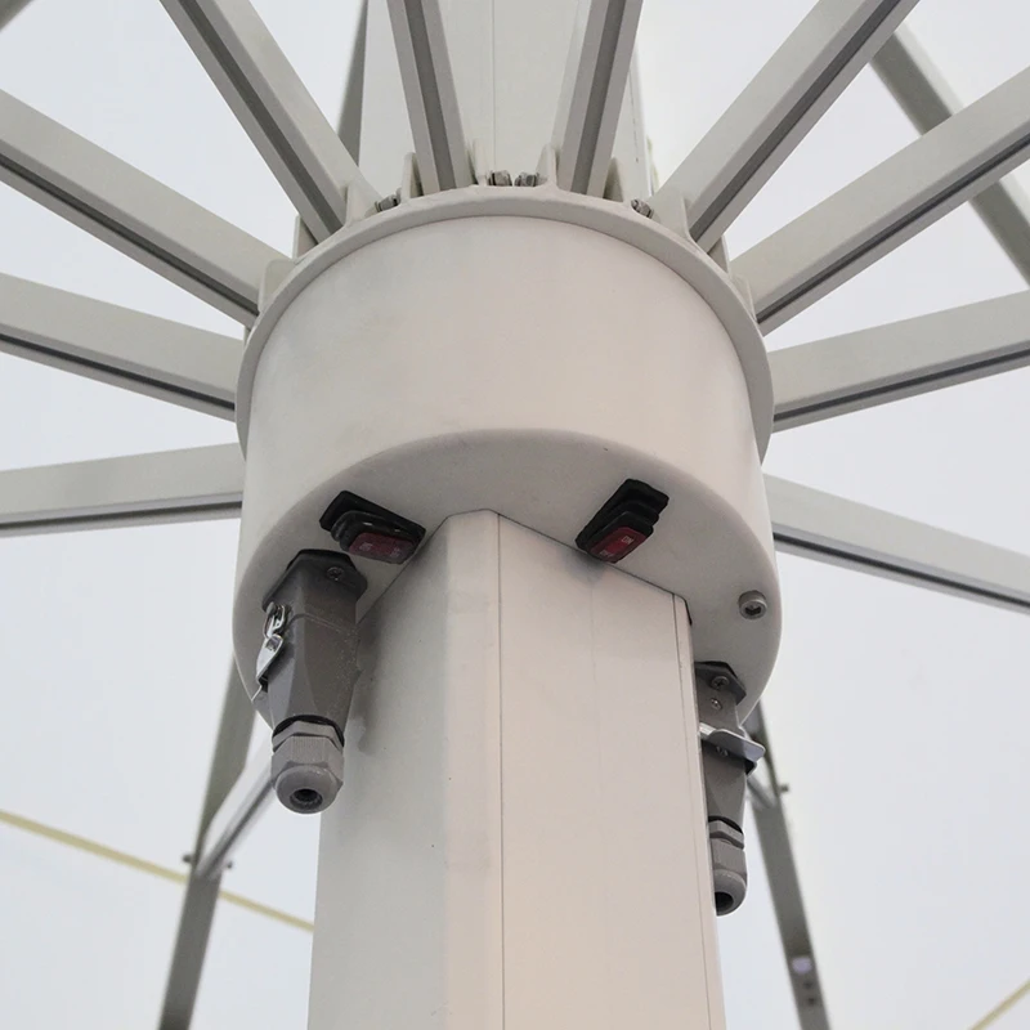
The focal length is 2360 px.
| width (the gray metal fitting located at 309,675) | 4.2 cm |
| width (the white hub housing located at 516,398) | 22.8 cm |
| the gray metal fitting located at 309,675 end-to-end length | 11.2 cm |
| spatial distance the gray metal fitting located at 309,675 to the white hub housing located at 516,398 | 14.8 cm |
